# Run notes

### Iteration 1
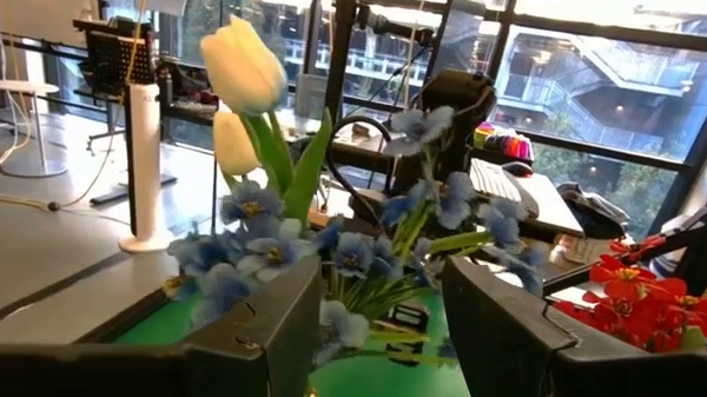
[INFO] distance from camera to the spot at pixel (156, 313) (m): 0.53
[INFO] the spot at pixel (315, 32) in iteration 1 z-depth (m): 3.39

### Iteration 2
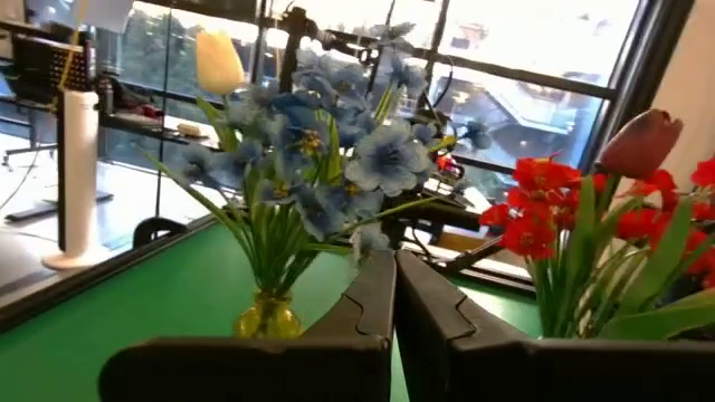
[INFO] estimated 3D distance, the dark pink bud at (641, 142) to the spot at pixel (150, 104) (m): 3.15
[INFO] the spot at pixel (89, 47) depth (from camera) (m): 2.01
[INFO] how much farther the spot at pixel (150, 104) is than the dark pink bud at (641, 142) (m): 2.50
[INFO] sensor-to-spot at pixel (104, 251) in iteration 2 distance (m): 2.31
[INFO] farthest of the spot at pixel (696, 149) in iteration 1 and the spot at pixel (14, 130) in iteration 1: spot at pixel (14, 130) in iteration 1
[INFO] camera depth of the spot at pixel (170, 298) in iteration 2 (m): 0.51
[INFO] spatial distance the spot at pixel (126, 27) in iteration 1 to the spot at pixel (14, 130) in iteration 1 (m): 2.76
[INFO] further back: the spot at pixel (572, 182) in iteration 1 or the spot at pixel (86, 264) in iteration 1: spot at pixel (572, 182) in iteration 1
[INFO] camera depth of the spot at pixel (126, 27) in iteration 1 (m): 2.12
